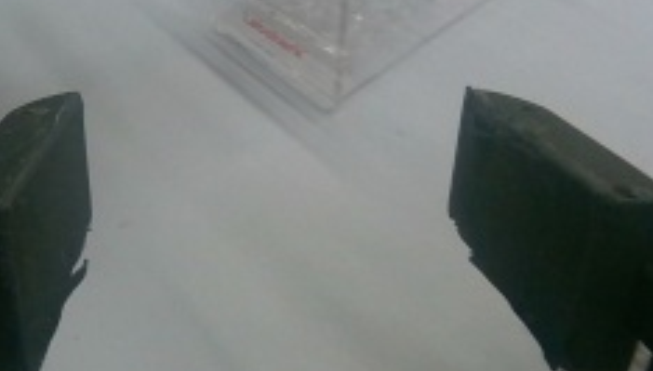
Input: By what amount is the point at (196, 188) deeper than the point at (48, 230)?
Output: 14.4 centimetres.
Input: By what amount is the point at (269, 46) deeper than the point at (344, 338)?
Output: 6.3 centimetres.
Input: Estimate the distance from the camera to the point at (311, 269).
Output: 20.8 centimetres.
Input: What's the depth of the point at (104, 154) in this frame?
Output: 23.2 centimetres.
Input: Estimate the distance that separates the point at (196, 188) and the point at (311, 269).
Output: 5.3 centimetres.
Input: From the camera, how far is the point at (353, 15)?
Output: 22.0 centimetres.
